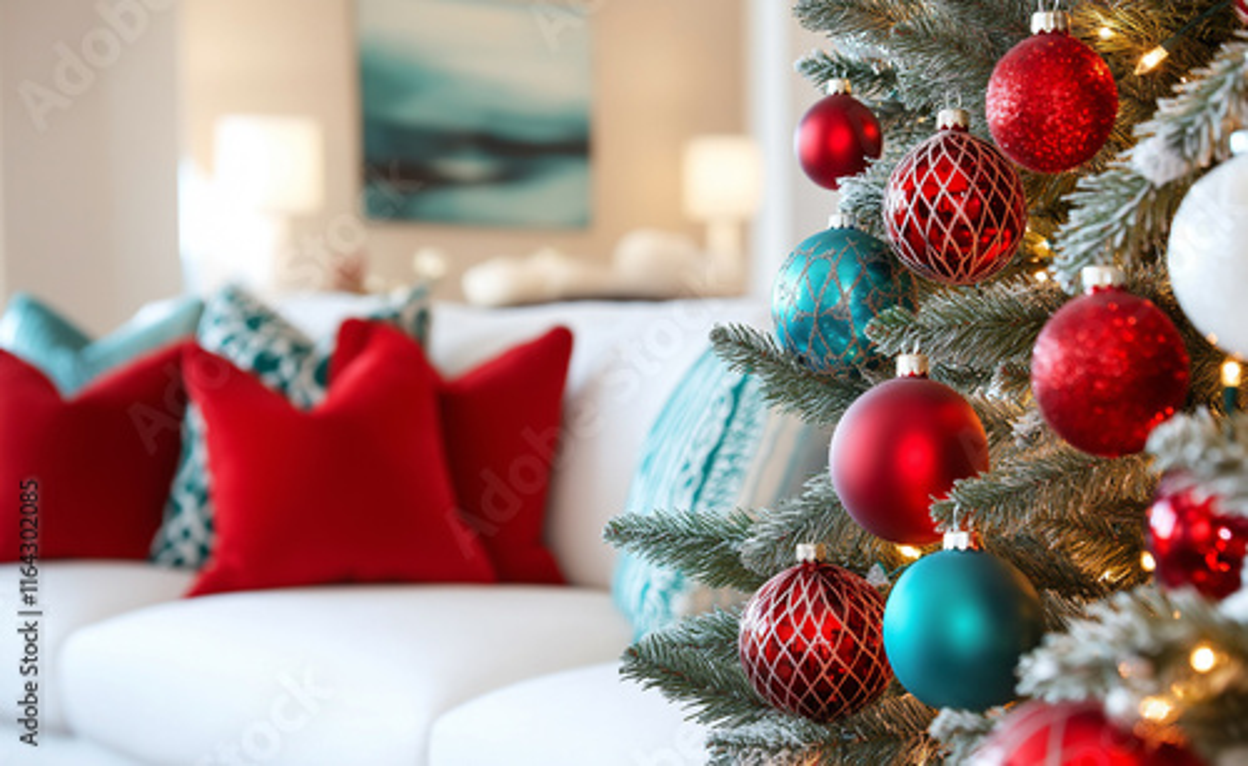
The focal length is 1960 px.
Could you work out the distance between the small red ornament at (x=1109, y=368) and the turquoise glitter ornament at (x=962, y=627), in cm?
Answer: 14.2
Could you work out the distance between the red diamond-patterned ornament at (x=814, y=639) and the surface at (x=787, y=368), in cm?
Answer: 16.2
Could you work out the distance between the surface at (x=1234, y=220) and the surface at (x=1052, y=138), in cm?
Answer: 14.1
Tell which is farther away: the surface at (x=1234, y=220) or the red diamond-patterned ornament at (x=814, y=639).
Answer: red diamond-patterned ornament at (x=814, y=639)
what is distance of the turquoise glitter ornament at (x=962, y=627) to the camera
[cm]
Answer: 92.7
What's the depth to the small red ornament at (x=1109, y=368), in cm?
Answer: 88.2
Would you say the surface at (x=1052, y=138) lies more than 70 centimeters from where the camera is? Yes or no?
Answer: yes
